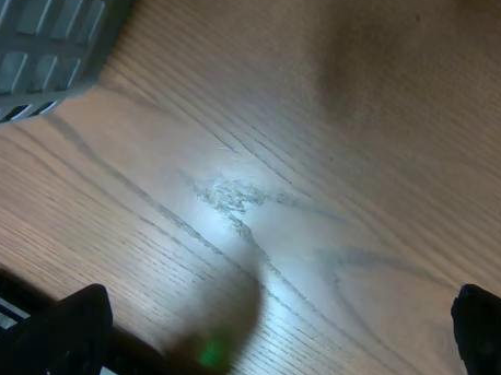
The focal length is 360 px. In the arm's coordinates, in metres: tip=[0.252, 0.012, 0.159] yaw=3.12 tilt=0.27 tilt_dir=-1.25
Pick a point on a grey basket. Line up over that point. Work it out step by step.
Grey basket: at (21, 36)
Going straight down, the gripper lands at: (298, 182)
Offset right in the picture: about -0.122 m
Offset up in the picture: about 0.082 m
Picture right, in the arm's axes = (cos(yaw), sin(yaw)) = (cos(3.12), sin(3.12)) = (-1.000, 0.022)
Picture up, in the arm's axes = (-sin(yaw), cos(yaw)) = (-0.022, -1.000)
Move = offset right * picture right + offset up * picture up = -0.122 * (-1.000, 0.022) + 0.082 * (-0.022, -1.000) = (0.120, -0.085) m
Goal = tip + move = (0.252, 0.012) + (0.120, -0.085) = (0.372, -0.073) m
Length of the move = sqrt(0.120^2 + (-0.085)^2) = 0.147 m
Lined up to begin with (within 0.02 m)? 0.147 >= 0.02, so no
